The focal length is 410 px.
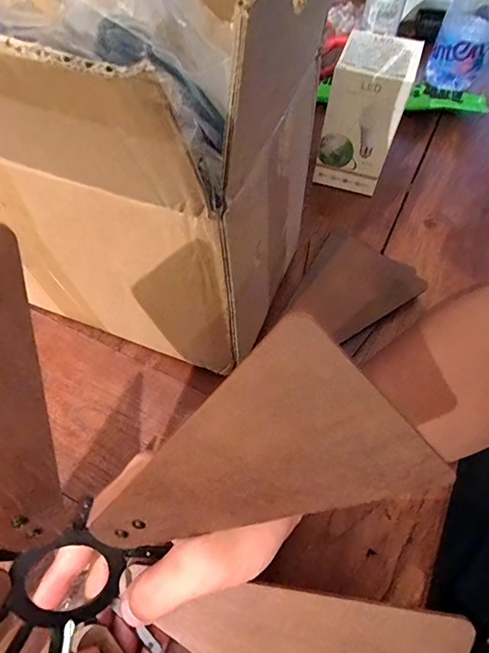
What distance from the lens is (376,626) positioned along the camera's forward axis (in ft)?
0.626

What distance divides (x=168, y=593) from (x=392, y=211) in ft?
1.294

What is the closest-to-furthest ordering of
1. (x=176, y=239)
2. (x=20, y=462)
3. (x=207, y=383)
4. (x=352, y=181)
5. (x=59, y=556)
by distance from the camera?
(x=20, y=462), (x=176, y=239), (x=59, y=556), (x=207, y=383), (x=352, y=181)

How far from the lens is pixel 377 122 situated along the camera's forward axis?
1.200 ft

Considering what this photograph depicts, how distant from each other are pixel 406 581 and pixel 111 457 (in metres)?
0.216

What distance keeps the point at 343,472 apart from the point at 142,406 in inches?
7.64

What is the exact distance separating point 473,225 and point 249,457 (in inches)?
14.59

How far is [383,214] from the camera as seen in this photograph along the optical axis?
0.428 m

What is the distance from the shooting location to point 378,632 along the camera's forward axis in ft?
0.626

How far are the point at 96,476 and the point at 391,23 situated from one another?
0.638 m

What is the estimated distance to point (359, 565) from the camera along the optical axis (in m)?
0.264

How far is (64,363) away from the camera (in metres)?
0.336

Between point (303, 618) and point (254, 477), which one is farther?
point (303, 618)

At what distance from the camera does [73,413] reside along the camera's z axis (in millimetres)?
313

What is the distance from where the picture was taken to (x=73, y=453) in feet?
0.979

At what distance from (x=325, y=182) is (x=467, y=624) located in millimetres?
386

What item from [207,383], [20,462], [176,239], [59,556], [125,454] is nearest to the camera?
[20,462]

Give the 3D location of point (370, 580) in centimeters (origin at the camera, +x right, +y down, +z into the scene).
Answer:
(8.1, 16.3, 26.1)

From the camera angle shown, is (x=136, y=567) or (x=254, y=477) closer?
(x=254, y=477)

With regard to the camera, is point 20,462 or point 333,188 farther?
point 333,188

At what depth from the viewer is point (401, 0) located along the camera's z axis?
509 mm

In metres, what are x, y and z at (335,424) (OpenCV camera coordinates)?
(0.033, 0.036, 0.149)

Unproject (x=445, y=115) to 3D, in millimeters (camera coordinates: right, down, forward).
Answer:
(244, -255, 491)
